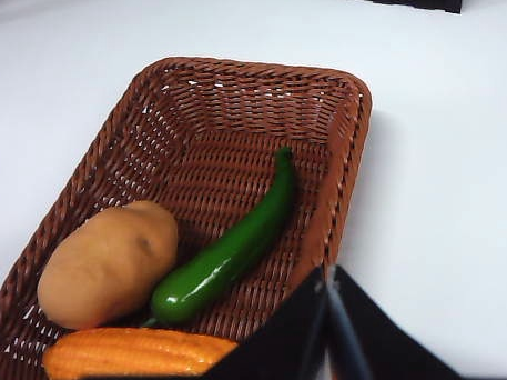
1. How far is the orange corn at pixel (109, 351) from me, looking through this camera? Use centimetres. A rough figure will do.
About 28 cm.
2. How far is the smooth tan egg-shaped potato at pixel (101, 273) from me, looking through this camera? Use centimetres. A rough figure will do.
About 29 cm.
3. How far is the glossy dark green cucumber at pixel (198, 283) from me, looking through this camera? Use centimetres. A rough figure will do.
About 32 cm.
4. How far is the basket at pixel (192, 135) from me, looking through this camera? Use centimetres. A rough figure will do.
About 44 cm.
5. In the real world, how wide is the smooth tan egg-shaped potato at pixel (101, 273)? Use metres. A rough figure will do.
Just about 0.06 m.
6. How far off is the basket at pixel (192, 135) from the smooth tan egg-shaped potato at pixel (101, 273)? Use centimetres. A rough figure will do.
Approximately 18 cm.
